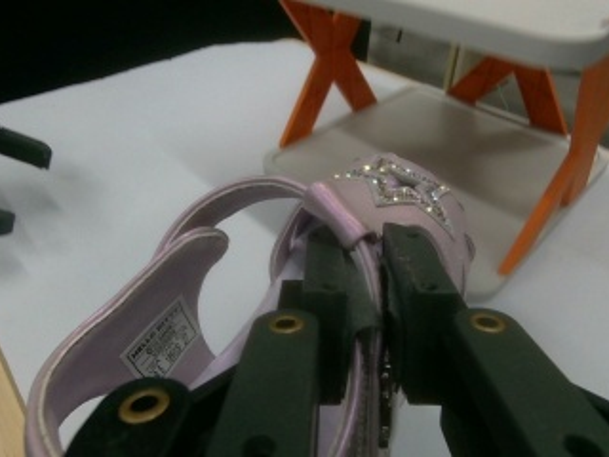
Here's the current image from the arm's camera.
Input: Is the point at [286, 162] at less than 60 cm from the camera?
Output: yep
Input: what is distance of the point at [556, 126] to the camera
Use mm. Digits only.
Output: 421
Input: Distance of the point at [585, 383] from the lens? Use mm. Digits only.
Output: 236
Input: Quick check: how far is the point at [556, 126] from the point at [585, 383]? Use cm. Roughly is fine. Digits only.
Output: 29
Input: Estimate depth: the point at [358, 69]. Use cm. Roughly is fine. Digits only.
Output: 43
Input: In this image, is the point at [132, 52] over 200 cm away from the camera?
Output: nope
